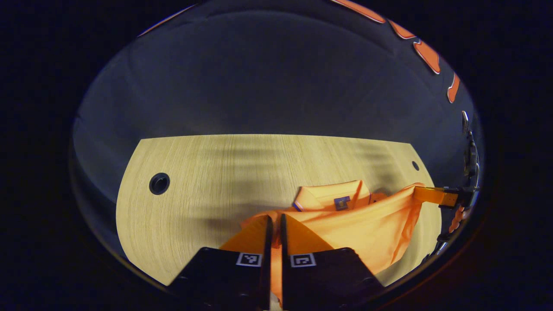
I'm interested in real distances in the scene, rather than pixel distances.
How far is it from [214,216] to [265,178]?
0.13 meters

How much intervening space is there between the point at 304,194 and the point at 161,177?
308 mm

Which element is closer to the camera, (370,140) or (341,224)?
(341,224)

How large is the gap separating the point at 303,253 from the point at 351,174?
0.28 metres

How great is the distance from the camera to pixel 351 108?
0.27 meters

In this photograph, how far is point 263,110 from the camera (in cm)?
26.6

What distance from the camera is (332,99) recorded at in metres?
0.25

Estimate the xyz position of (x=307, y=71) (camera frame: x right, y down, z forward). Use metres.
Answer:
(0.053, -0.165, 0.187)

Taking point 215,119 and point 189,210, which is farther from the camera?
point 215,119

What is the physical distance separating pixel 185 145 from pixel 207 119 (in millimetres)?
98

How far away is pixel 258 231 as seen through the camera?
0.10 metres

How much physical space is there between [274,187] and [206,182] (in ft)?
0.43

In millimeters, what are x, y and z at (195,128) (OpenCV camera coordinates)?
(-191, -80, 278)

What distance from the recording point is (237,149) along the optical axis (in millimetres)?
298

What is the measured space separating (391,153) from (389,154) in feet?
0.06

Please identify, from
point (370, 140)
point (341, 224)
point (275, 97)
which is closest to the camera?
point (341, 224)

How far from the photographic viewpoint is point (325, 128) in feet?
1.10

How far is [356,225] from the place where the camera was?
18.2 centimetres

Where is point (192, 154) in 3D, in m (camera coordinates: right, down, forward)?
(-0.192, -0.008, 0.273)

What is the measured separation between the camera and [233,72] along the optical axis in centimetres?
17.6

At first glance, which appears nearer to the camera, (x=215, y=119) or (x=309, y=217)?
(x=309, y=217)

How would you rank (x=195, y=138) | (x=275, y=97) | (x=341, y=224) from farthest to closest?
(x=195, y=138) → (x=275, y=97) → (x=341, y=224)

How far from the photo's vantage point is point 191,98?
0.20 meters
